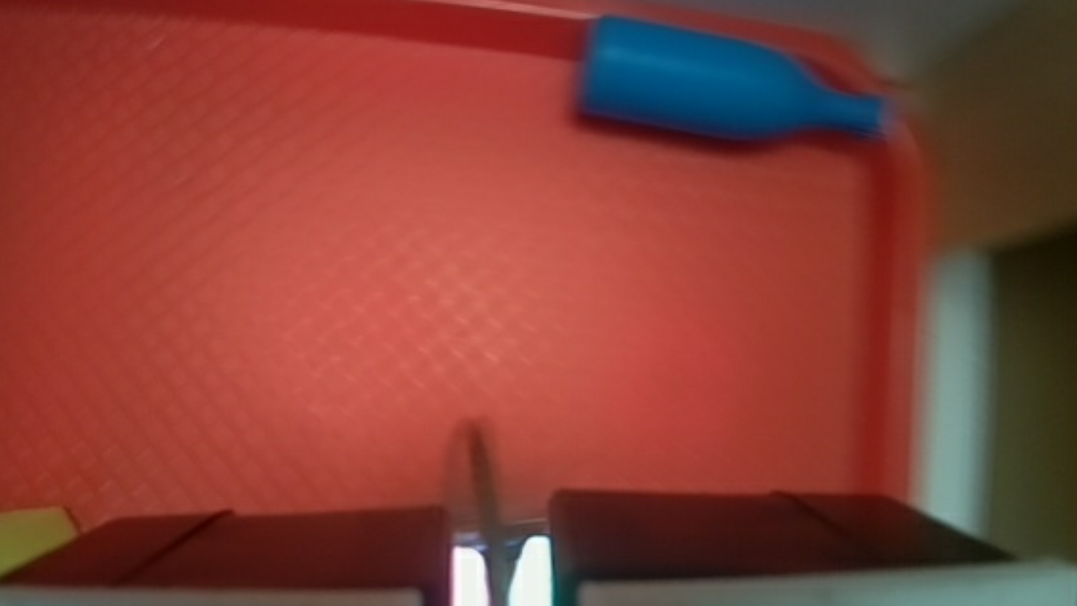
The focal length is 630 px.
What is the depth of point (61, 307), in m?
0.209
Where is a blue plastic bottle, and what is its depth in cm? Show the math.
Location: (652, 75)
Edges: (727, 137), (744, 41)
Size in the image = sqrt((744 - 727)^2 + (137 - 41)^2) = 97 px
Physical size ≈ 3.4 cm
Distance = focal length * physical size / size in the image = 630 * 3.4 / 97 = 22.1 cm
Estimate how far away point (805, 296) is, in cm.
22.6
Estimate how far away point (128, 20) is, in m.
0.223
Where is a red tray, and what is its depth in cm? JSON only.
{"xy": [250, 220], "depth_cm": 21.6}
